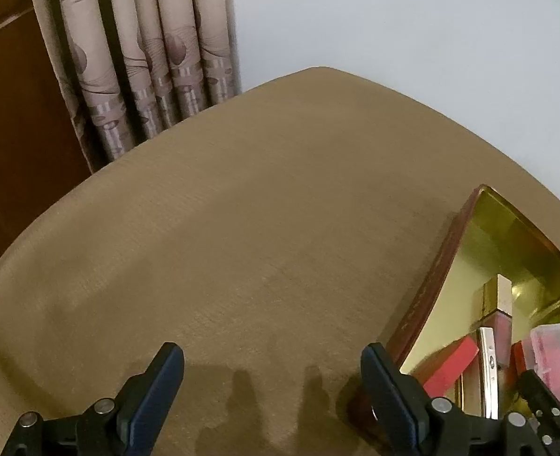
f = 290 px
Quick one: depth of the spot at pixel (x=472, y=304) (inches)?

7.9

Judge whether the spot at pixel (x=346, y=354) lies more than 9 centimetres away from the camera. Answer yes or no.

yes

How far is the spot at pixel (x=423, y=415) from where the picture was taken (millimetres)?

59

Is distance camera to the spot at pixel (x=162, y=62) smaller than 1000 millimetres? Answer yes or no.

yes

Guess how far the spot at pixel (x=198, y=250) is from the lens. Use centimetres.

22.3

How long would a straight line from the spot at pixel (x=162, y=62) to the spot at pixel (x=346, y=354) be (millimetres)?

720

